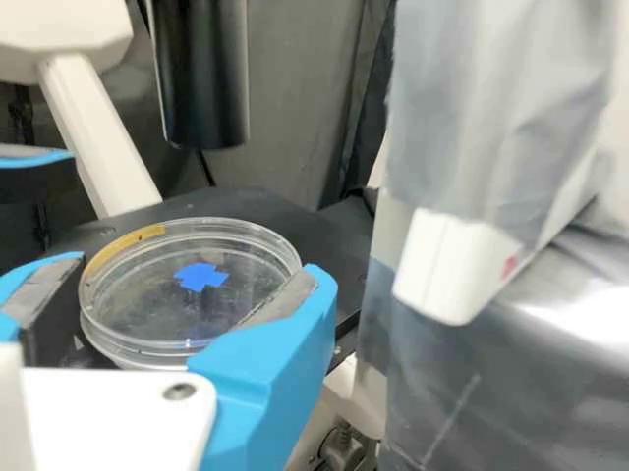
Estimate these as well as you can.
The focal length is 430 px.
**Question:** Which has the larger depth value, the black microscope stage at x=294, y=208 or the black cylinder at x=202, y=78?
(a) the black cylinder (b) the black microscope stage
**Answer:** b

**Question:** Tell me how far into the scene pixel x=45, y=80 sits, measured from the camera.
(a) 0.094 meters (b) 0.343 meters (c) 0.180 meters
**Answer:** b

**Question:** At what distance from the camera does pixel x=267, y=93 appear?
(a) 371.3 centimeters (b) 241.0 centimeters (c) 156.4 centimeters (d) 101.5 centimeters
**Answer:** d

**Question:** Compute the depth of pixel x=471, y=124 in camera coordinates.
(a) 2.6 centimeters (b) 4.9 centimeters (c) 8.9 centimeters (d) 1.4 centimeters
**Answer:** c

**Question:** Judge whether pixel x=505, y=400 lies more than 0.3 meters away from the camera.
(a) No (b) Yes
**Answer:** a

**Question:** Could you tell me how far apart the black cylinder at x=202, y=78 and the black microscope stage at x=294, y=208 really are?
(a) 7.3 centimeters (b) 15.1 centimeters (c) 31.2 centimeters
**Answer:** b

